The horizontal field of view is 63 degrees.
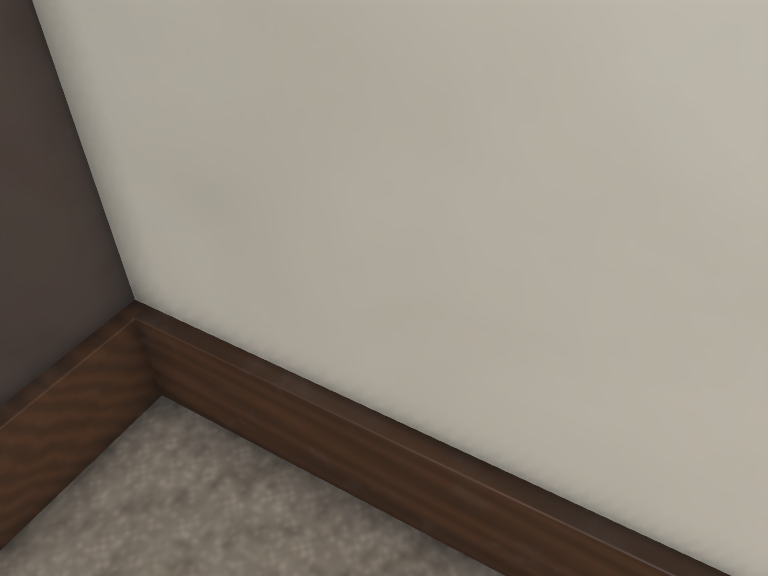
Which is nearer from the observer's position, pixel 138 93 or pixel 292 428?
pixel 138 93

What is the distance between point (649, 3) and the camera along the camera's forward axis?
25.2cm

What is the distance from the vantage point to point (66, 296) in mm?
550

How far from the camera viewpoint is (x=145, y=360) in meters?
0.64

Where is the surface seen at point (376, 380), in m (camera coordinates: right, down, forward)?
(-0.006, 0.075, 0.502)

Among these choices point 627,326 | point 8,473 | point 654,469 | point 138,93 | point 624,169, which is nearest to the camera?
point 624,169

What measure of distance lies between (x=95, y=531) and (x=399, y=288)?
383 millimetres

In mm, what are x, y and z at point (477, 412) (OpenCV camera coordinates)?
(69, 92, 462)

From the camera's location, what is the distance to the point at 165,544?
0.56m

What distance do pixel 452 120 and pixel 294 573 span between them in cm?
41.8

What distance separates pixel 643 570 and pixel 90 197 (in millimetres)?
527

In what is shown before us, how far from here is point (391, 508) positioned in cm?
57.6

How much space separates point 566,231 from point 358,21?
15.5cm

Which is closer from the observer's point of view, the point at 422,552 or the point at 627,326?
the point at 627,326

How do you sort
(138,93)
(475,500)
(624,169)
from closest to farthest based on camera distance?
(624,169) < (138,93) < (475,500)

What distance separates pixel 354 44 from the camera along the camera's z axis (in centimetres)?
33.0

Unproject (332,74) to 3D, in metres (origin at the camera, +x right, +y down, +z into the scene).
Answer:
(-0.029, -0.119, 0.348)

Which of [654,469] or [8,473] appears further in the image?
[8,473]

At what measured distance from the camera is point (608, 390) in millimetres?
385

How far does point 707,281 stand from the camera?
0.31 metres

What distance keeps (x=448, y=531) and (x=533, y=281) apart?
0.29 m

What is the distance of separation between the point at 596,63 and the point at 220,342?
424 millimetres

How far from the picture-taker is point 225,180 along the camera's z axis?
17.65 inches
